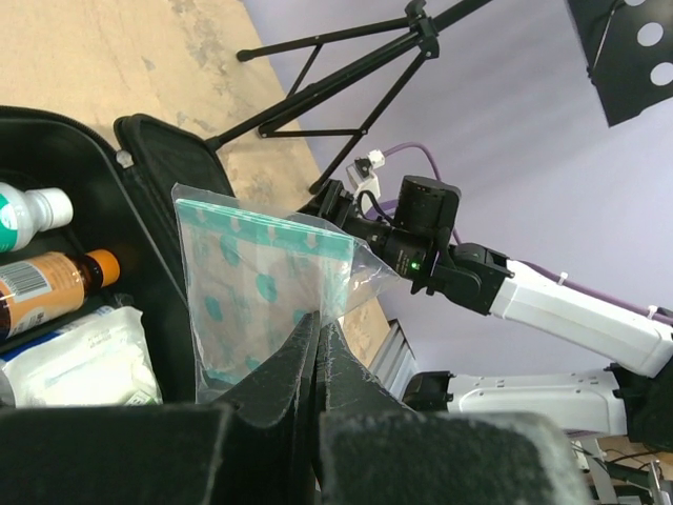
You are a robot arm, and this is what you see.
I'd like to know which is nearer the camera: the spot at (x=80, y=209) or the spot at (x=191, y=291).
A. the spot at (x=191, y=291) B. the spot at (x=80, y=209)
A.

What distance separates the spot at (x=650, y=183) from the camera?
A. 64.7 centimeters B. 122.1 centimeters C. 230.6 centimeters
A.

Seen from the camera, which is farther off, the spot at (x=323, y=116) or the spot at (x=93, y=336)?
A. the spot at (x=323, y=116) B. the spot at (x=93, y=336)
A.

Camera-to-spot at (x=92, y=303) range?
A. 65.2 centimeters B. 15.4 centimeters C. 31.7 centimeters
C.

